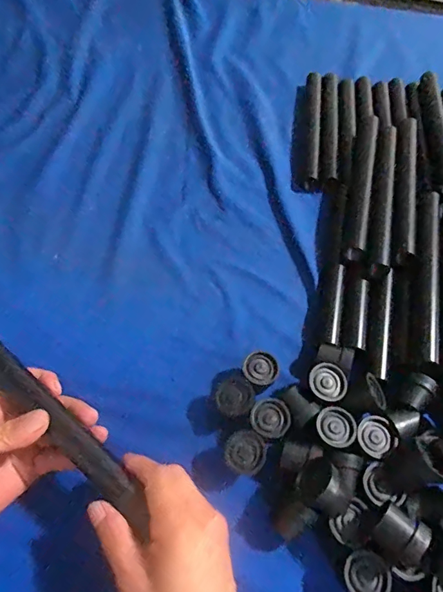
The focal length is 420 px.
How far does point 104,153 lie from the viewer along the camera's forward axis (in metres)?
0.570

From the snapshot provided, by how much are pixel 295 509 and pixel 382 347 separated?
0.177 m

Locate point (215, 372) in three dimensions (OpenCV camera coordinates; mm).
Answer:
(-6, 78, 424)

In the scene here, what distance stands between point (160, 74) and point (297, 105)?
0.733ft

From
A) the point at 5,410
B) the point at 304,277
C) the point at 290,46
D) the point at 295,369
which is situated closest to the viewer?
the point at 5,410

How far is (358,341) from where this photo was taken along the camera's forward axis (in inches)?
16.60

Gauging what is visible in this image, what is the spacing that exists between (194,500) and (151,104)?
0.542m

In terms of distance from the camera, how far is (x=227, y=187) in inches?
21.07

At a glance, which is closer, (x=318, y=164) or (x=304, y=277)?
(x=304, y=277)

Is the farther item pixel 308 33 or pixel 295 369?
pixel 308 33

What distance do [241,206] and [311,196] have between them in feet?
0.297

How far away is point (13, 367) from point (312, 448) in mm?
266

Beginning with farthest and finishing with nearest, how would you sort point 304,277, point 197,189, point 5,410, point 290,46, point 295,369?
point 290,46
point 197,189
point 304,277
point 295,369
point 5,410

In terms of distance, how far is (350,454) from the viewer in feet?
1.182

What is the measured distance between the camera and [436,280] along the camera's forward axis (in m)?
0.438

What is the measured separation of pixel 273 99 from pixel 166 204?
9.96 inches

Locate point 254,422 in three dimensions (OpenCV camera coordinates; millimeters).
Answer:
(29, 112, 368)

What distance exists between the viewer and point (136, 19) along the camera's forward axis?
0.723 m

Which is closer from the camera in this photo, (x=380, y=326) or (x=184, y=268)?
(x=380, y=326)

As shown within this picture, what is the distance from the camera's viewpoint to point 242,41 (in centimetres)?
70.3

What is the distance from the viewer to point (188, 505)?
28.9cm

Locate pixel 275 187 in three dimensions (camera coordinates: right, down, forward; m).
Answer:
(0.070, -0.138, 0.534)

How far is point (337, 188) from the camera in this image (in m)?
0.523
